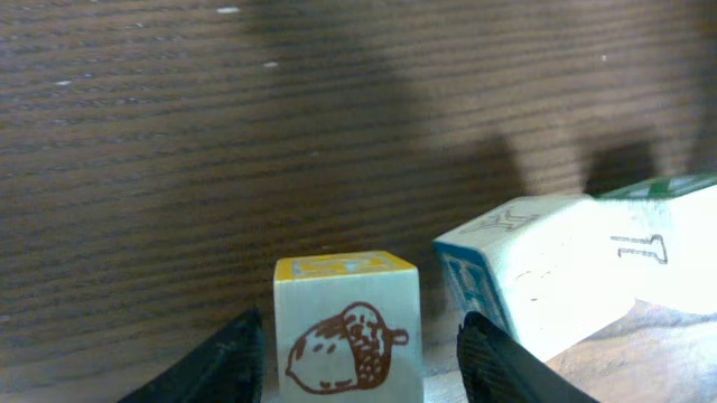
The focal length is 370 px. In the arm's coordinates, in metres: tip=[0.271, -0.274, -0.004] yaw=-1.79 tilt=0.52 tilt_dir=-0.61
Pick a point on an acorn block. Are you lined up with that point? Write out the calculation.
Acorn block: at (348, 329)
Spot straight below the gripper: (357, 330)
Gap right in the picture ≈ -0.007 m
Gap up in the picture ≈ 0.007 m
Picture right, in the arm's axes = (cos(yaw), sin(yaw)) = (cos(-1.79), sin(-1.79)) = (-0.217, -0.976)
Picture up, in the arm's axes = (-sin(yaw), cos(yaw)) = (0.976, -0.217)
Move = gap right × picture right + gap up × picture up = -0.007 × (-0.217, -0.976) + 0.007 × (0.976, -0.217) = (0.008, 0.005) m
Target = tip + move = (0.271, -0.274) + (0.008, 0.005) = (0.279, -0.269) m
Distance to move = √(0.008² + 0.005²) = 0.009 m
Lined up (within 0.02 m)? 0.009 < 0.02, so yes
